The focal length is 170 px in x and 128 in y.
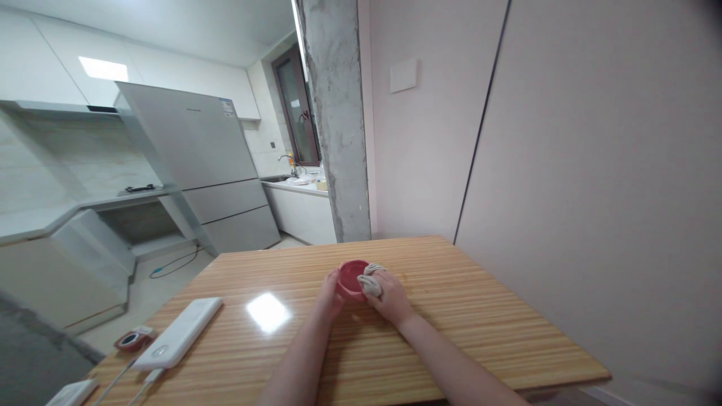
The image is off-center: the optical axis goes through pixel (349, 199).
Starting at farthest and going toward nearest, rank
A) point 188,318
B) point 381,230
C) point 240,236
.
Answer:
point 240,236, point 381,230, point 188,318

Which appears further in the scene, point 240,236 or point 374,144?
point 240,236

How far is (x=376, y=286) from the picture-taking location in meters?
0.348

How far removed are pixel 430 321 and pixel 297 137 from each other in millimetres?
2381

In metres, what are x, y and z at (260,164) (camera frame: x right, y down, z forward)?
(-1.270, -0.673, 2.490)

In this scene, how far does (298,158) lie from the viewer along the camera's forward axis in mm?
2252

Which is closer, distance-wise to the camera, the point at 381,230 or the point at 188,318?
the point at 188,318

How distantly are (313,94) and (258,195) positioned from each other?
1.150 meters

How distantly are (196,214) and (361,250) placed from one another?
143.9cm

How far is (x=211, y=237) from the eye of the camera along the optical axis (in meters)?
1.494

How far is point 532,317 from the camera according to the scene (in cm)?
36.6

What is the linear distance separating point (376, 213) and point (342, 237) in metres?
0.344

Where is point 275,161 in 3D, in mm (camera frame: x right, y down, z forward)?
(-975, -679, 2302)

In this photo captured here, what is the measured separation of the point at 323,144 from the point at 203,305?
32.78 inches

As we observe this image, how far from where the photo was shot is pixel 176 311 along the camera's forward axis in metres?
0.442

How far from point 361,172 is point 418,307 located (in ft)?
2.000

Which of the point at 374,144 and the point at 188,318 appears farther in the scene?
the point at 374,144

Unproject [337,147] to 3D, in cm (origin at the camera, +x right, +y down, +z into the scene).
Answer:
(-5.4, -31.8, 79.0)

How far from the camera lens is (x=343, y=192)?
894mm

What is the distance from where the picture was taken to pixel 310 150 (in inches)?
84.35

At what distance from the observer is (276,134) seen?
7.023ft

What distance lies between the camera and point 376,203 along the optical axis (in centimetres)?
85.9

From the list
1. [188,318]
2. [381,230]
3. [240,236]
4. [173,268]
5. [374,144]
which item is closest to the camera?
[188,318]
